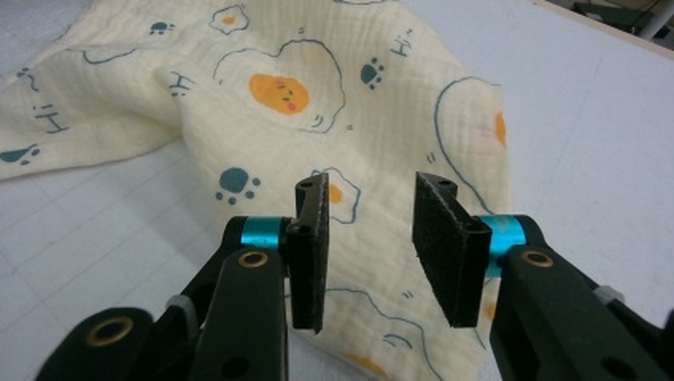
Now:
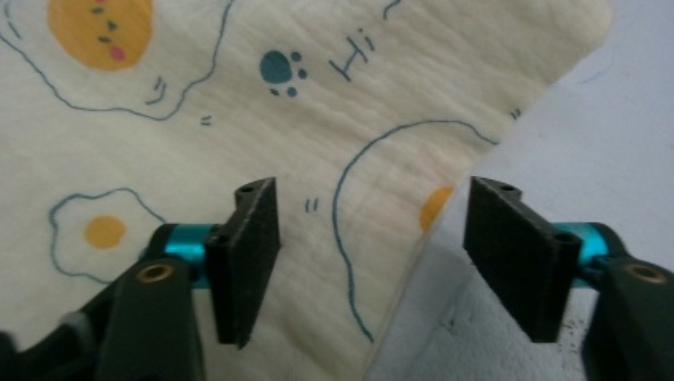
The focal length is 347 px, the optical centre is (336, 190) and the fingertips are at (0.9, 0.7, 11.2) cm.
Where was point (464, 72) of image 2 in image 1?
[352, 85]
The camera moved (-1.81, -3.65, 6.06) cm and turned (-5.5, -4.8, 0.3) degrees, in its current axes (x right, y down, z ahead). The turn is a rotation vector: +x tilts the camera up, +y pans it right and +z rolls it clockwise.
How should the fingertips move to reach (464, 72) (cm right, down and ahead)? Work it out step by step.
Same point in image 1: (352, 85)
Lens distortion: small
Without the rotation = (352, 85) rotated by (5.5, 4.8, -0.3) degrees = (382, 46)
Parallax in x = 382 − 464 = -82 px
Pixels from centre = 382 − 336 = 46 px
Depth = (focal length × move right − pixels from centre × move ahead) ÷ parallax = (347 × (-1.81) − 46 × 6.06) ÷ (-82) = (-628.07 − 278.76) ÷ (-82) = -906.83 ÷ (-82) = 11.1 cm
Right of the camera = (x − centre x) × depth ÷ focal length = (464 − 336) × 11.1 ÷ 347 = 4.1 cm
Down from the camera = (y − centre y) × depth ÷ focal length = (72 − 190) × 11.1 ÷ 347 = -3.8 cm
Offset = (right, down, depth) − fingertips = (4.1, -3.8, 11.1) − (0.9, 0.7, 11.2) = (3.2, -4.5, -0.1) cm
Between the fingers? no
